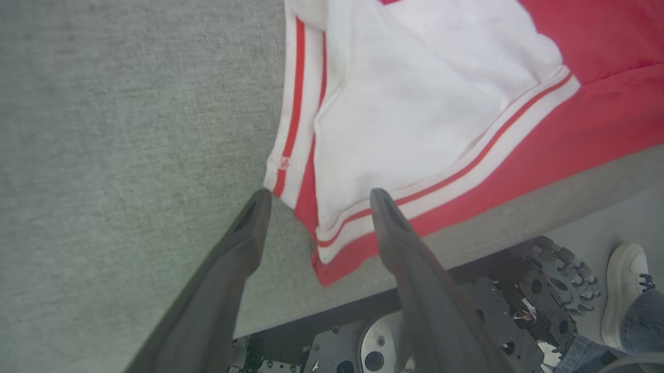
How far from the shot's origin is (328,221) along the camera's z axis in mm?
118

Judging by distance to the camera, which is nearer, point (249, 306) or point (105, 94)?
point (105, 94)

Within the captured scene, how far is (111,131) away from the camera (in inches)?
3.62

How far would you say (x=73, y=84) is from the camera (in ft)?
0.29

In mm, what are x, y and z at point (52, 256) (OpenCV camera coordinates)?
(-107, 31, 91)

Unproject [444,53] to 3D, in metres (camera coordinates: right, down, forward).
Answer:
(0.054, -0.059, 0.121)

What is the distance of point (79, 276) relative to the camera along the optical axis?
96mm

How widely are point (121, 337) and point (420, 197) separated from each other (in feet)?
0.51

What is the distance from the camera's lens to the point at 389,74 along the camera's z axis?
11.2 cm

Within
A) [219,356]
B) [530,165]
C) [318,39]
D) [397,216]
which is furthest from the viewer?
[530,165]

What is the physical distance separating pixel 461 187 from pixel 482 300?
410mm

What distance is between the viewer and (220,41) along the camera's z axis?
0.330ft

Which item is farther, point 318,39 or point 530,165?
point 530,165

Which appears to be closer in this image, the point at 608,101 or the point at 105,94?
the point at 105,94

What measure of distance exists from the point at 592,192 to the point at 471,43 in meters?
0.16

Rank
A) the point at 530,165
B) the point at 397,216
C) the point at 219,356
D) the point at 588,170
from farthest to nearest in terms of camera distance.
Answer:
the point at 588,170
the point at 530,165
the point at 397,216
the point at 219,356

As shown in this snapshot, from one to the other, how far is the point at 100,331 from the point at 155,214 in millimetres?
61

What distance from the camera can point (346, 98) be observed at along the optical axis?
11.2cm

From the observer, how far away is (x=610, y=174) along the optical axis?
18.6cm

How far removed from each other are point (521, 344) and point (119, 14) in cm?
67.4

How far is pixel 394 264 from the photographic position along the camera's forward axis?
0.08 meters

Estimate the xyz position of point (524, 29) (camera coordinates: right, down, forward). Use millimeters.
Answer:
(99, -76, 127)

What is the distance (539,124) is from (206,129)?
0.17 meters
